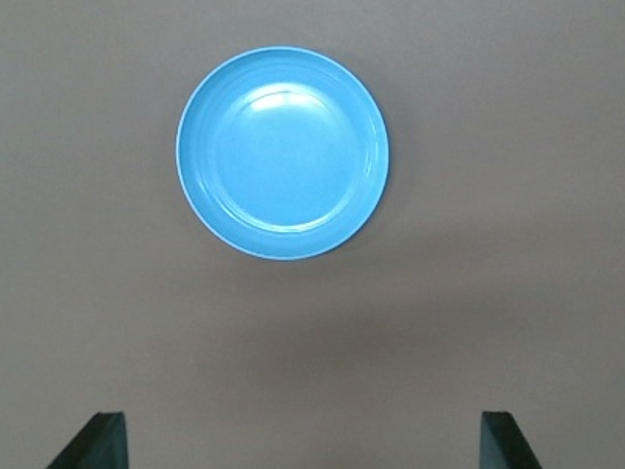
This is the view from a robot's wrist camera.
(1) Am I to the right of the blue plate at (282, 152), meaning I should slide left?
Solution: Yes
(2) what depth is the blue plate at (282, 152) at
(Unit: centimetres)
Solution: ~57.2 centimeters
